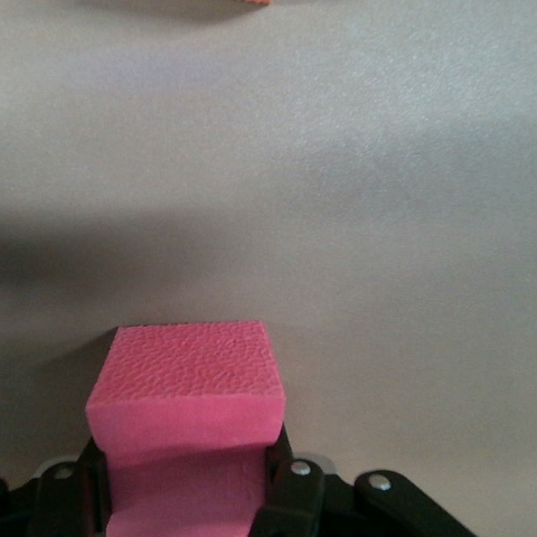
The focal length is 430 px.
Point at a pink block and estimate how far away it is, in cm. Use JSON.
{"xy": [186, 408], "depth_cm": 12.0}
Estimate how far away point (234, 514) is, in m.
0.13
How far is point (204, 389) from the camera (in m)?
0.12
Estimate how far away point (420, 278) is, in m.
0.18
